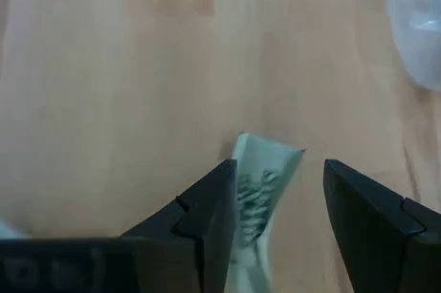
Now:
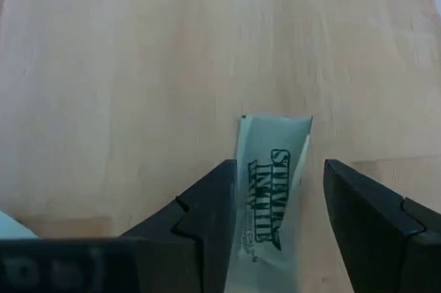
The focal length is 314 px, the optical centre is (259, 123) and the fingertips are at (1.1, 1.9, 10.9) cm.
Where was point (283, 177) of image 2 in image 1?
[269, 194]
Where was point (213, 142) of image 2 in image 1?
[206, 159]
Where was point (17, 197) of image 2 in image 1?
[17, 205]
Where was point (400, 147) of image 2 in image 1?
[364, 163]
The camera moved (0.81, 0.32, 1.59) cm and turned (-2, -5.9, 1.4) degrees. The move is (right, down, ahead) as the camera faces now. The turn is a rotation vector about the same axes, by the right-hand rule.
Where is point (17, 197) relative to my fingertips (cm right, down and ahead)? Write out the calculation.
Same point in image 1: (17, 205)
Lens distortion: small
With the camera's turn undone = (17, 205) rotated by (2, 5.9, -1.4) degrees = (68, 193)
Parallax in x = 68 - 17 = 51 px
Pixels from centre = 68 - 259 = -191 px
Depth = (focal length * move right - pixels from centre * move ahead) / parallax = (314 * 0.81 - (-191) * 1.59) / 51 = (254.34 - (-303.69)) / 51 = 558.03 / 51 = 10.9 cm
Right of the camera = (x - centre x) * depth / focal length = (17 - 259) * 10.9 / 314 = -8.4 cm
Down from the camera = (y - centre y) * depth / focal length = (197 - 123) * 10.9 / 314 = 2.6 cm
Offset = (right, down, depth) - fingertips = (-8.4, 2.6, 10.9) - (1.1, 1.9, 10.9) = (-9.5, 0.7, 0.0) cm
Between the fingers? no
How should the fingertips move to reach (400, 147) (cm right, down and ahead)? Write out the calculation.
Same point in image 1: (364, 163)
Lens distortion: small
With the camera's turn undone = (364, 163) rotated by (2, 5.9, -1.4) degrees = (402, 150)
Parallax in y = 150 - 147 = 3 px, too small to triangulate
Depth: about 12.2 cm
Right of the camera = (x - centre x) * depth / focal length = (400 - 259) * 12.2 / 314 = 5.5 cm
Down from the camera = (y - centre y) * depth / focal length = (147 - 123) * 12.2 / 314 = 0.9 cm
Offset = (right, down, depth) - fingertips = (5.5, 0.9, 12.2) - (1.1, 1.9, 10.9) = (4.4, -1.0, 1.3) cm
Between the fingers? no
